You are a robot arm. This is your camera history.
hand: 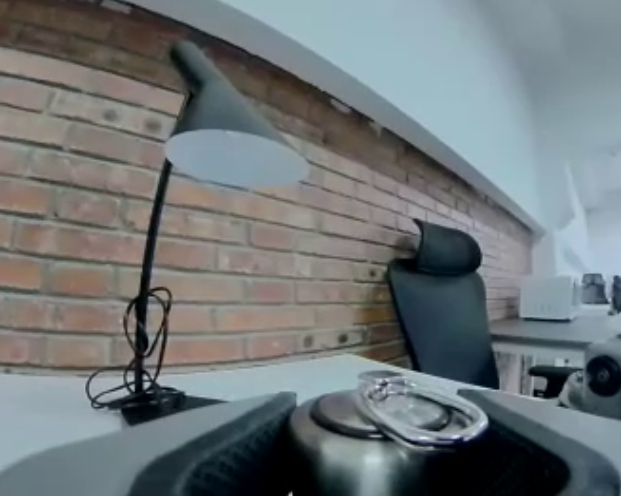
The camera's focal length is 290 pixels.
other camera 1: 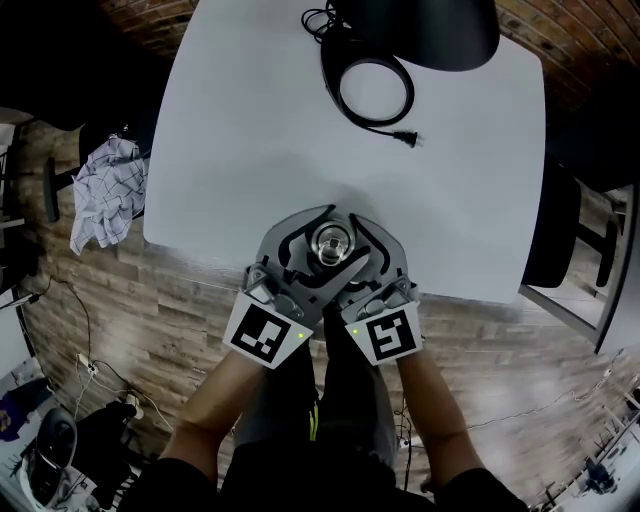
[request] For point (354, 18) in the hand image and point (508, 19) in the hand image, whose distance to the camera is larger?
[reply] Point (508, 19) in the hand image.
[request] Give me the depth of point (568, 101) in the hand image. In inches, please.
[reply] 63.2 inches.
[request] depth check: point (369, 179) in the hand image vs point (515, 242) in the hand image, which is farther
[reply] Point (515, 242) in the hand image.
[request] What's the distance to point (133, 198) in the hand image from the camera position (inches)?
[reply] 19.7 inches.
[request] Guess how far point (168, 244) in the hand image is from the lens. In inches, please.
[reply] 20.9 inches.
